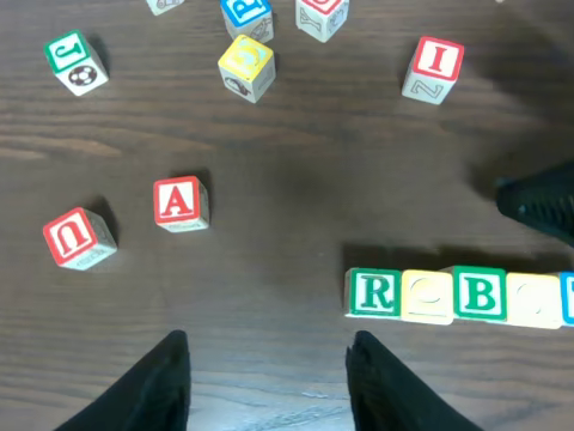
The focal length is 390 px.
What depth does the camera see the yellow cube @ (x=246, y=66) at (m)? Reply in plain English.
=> About 0.27 m from the camera.
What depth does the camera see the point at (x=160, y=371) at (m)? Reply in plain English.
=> About 0.07 m from the camera.
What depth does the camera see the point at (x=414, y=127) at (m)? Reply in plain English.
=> About 0.29 m from the camera.
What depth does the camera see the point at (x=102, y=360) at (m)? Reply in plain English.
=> About 0.26 m from the camera.
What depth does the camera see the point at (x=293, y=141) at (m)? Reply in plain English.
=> About 0.29 m from the camera.
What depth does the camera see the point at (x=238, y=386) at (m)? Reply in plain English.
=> About 0.25 m from the camera.
